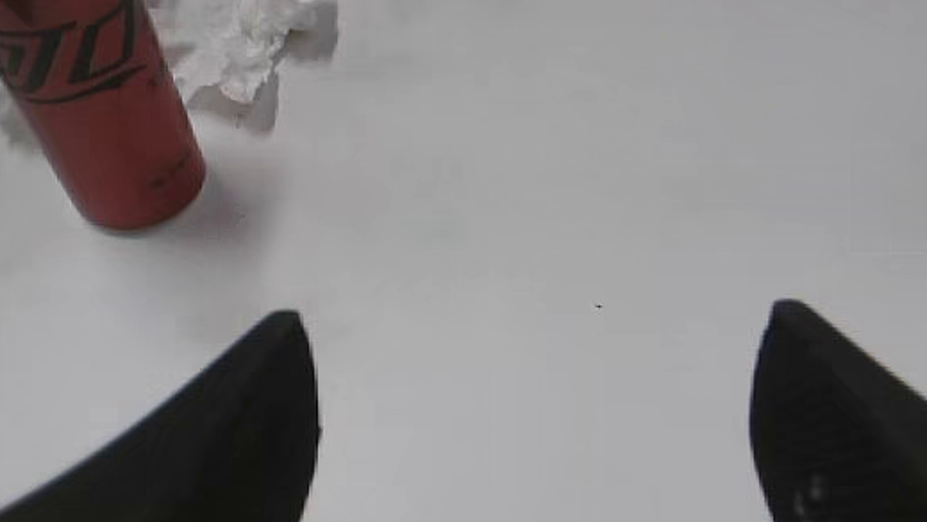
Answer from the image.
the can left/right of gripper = Left.
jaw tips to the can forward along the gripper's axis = 19.3 cm.
